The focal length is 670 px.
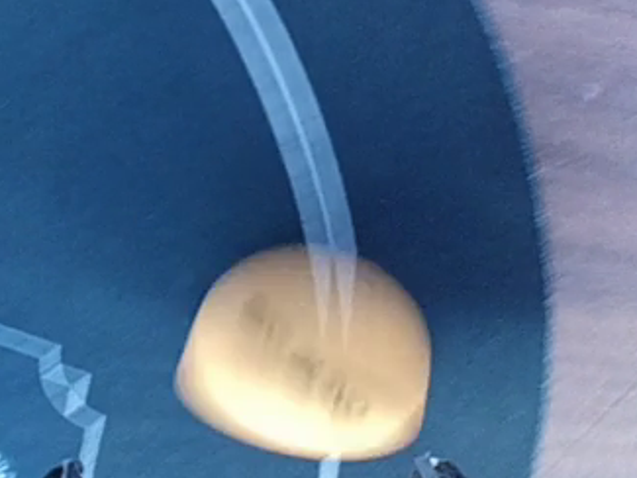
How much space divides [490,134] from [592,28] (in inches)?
1.52

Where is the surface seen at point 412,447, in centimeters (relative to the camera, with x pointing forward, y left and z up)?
(15.3, -2.3, -5.0)

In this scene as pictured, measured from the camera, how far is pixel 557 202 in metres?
0.151

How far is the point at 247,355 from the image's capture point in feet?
0.448

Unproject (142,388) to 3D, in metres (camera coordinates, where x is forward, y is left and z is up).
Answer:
(0.147, 0.040, -0.035)

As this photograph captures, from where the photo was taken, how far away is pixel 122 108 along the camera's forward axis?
0.459 feet

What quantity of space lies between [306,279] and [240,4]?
62mm

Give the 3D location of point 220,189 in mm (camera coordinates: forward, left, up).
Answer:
(143, 21, 11)

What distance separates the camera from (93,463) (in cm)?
14.9

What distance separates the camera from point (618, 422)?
0.158 metres

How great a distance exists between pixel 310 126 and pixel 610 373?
0.097m

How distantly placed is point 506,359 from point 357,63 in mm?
76

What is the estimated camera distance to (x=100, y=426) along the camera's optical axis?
148 mm

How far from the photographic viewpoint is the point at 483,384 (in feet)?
0.498

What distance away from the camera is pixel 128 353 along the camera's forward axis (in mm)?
146

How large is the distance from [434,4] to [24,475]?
0.489ft

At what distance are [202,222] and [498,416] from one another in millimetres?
83

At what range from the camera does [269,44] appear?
0.140 meters
